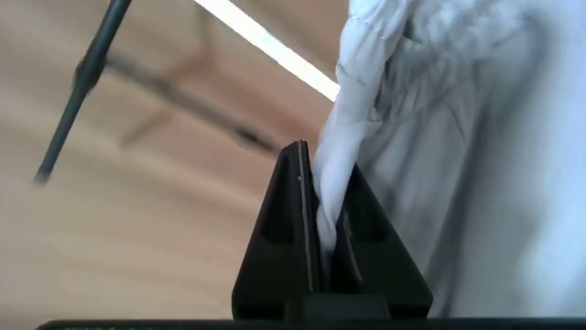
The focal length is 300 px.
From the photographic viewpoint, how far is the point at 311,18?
73.3 cm

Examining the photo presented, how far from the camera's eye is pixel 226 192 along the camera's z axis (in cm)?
101.0

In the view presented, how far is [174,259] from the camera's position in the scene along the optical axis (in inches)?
46.39

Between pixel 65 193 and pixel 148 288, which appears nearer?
pixel 65 193

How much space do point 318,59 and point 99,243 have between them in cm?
91.9

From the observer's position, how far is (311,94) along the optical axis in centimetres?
84.6

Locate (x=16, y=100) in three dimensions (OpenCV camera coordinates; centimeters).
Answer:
(-59.7, -14.2, 64.9)

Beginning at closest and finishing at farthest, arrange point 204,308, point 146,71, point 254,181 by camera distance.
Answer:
1. point 146,71
2. point 254,181
3. point 204,308

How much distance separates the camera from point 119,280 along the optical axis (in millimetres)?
1164

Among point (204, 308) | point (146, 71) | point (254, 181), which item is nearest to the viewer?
point (146, 71)

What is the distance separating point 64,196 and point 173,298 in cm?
74.6

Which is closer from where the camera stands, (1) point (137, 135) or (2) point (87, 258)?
(1) point (137, 135)

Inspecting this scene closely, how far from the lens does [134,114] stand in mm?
744

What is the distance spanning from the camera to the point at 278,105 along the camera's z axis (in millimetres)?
863

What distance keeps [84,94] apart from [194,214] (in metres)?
0.599

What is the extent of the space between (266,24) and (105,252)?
3.053 ft

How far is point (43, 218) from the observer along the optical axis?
87.4cm

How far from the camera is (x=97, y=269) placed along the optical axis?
1.082 m

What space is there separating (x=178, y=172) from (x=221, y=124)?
0.208m

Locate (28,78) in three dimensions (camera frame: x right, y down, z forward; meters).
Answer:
(-0.551, -0.184, 0.628)

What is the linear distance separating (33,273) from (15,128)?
0.538 m

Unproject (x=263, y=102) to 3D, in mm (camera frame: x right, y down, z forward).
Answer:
(-77, -177, 839)

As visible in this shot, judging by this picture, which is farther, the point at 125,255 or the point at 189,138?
the point at 125,255
